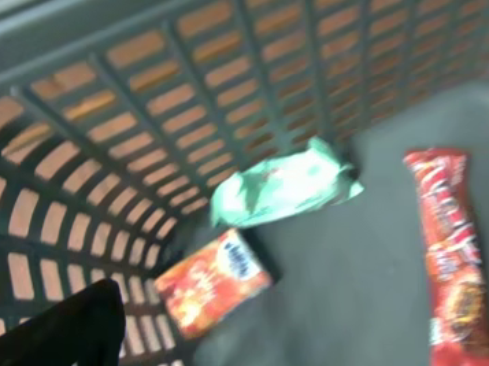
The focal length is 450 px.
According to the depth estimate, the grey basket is 9.0 inches from the camera.
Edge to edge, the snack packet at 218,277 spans 2.0 inches.
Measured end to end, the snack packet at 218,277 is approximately 3.0 inches.
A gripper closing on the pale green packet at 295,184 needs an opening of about 1.8 inches.
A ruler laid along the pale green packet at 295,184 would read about 4.3 inches.
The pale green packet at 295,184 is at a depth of 13.8 inches.
